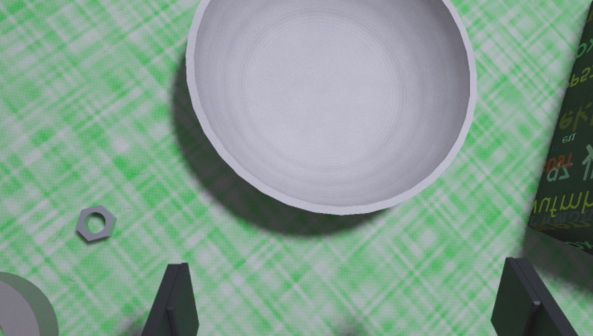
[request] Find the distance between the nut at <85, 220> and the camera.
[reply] 7.3 inches from the camera.
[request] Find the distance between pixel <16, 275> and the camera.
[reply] 7.1 inches from the camera.
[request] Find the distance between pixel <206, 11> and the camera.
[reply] 7.1 inches from the camera.
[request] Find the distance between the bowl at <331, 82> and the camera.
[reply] 8.4 inches from the camera.
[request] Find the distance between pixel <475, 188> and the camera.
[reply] 8.6 inches from the camera.
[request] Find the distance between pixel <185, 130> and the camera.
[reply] 8.0 inches from the camera.
